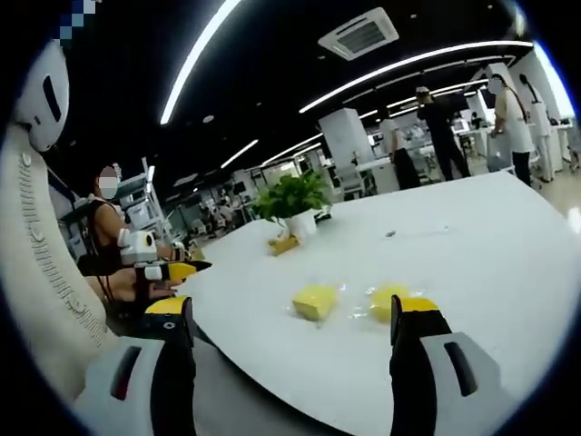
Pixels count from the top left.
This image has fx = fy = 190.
Prompt: Tell which is farther away: the square block seen at x=315, y=301 or the spot at pixel x=150, y=208.
Response: Of the square block seen at x=315, y=301 and the spot at pixel x=150, y=208, the one with the larger depth is the spot at pixel x=150, y=208.

Prompt: Of the spot at pixel x=149, y=112 and the spot at pixel x=148, y=243, which lies nearer to the camera?
Response: Looking at the spot at pixel x=149, y=112 and the spot at pixel x=148, y=243, what sits nearer the lens is the spot at pixel x=148, y=243.

Prompt: Of the spot at pixel x=375, y=128 and the spot at pixel x=451, y=259, which one is farther from the camera?
Response: Of the spot at pixel x=451, y=259 and the spot at pixel x=375, y=128, the one farther from the camera is the spot at pixel x=375, y=128.

Prompt: Pick the nearer of the spot at pixel x=424, y=167 and the spot at pixel x=375, y=130.
Response: The spot at pixel x=424, y=167 and the spot at pixel x=375, y=130 differ in depth, and the closer of them is the spot at pixel x=424, y=167.

